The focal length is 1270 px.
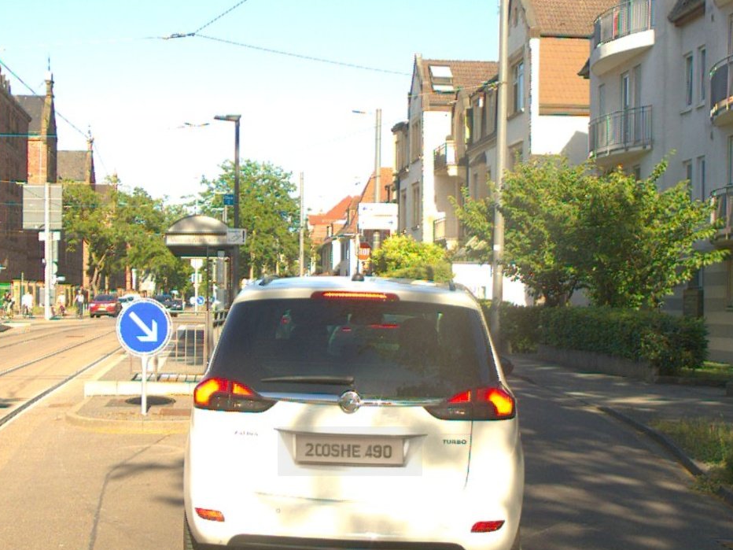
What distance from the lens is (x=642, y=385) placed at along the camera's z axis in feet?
75.6

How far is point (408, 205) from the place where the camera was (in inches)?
2841

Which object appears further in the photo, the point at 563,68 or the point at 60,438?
the point at 563,68

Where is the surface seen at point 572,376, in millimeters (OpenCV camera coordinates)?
(4052, 1910, 25228)

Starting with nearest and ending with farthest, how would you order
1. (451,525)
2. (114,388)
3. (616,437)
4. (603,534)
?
(451,525), (603,534), (616,437), (114,388)

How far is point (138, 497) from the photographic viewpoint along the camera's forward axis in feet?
31.4

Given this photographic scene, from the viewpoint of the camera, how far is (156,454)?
12.2 m

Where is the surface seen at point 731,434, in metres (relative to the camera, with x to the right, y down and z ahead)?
(3.80, 1.59, 13.48)

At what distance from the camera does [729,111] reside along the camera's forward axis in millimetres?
29055

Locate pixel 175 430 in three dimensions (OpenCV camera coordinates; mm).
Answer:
(-2195, 1706, 14517)

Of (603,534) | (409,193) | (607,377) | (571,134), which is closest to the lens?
(603,534)

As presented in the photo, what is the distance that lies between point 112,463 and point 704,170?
25.6m

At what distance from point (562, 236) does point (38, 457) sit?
820 inches

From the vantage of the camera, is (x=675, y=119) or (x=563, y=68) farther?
(x=563, y=68)

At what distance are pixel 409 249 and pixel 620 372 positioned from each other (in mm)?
34655

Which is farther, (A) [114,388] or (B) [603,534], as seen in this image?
(A) [114,388]

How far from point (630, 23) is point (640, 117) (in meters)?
5.23

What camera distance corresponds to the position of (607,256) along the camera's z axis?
1127 inches

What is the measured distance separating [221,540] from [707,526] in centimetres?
453

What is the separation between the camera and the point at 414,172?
230ft

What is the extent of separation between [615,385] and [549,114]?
2840cm

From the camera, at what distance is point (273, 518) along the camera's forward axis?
6180 millimetres

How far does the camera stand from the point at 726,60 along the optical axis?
102 feet
